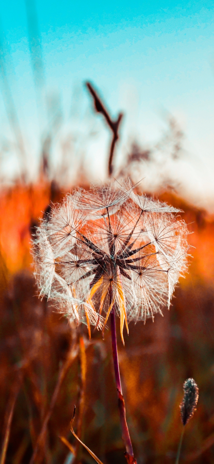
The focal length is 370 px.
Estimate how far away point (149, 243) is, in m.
0.227
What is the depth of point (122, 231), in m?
0.220
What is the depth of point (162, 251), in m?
0.228
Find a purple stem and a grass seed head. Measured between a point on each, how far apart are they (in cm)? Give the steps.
Purple stem: pixel (119, 388), depth: about 16.2 cm
Grass seed head: pixel (189, 400), depth: about 17.7 cm
Gap in the image plane: about 3.6 cm
Depth gap = 17.7 - 16.2 = 1.5 cm
Total distance = sqrt(gap in the image plane^2 + depth gap^2) = sqrt(3.6^2 + 1.5^2) = 3.9 cm
